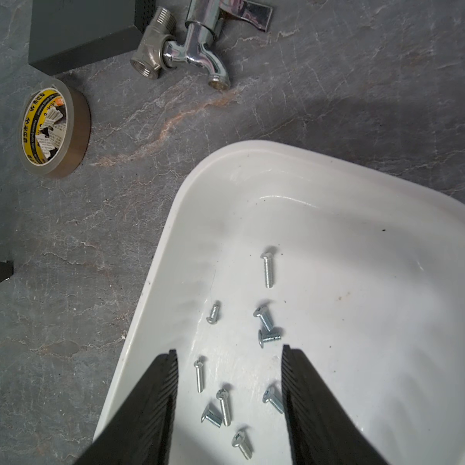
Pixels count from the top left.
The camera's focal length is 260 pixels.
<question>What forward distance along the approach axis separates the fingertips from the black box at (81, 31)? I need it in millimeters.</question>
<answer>About 255 millimeters</answer>
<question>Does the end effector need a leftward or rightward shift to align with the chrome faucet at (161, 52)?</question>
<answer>Left</answer>
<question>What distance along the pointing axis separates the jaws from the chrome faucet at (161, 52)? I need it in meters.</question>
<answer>About 0.198 meters</answer>
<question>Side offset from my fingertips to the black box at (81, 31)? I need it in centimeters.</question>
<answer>Left by 15.4 centimeters</answer>
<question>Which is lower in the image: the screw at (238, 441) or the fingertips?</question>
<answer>The screw at (238, 441)</answer>
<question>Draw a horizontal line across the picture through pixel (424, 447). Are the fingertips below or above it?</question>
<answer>Above</answer>
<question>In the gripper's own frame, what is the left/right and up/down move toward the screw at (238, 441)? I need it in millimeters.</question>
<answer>Right by 6 millimeters and down by 131 millimeters</answer>
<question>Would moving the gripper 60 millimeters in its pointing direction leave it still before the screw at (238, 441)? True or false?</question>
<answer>False</answer>
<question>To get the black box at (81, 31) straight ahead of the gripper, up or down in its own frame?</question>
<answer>Up</answer>
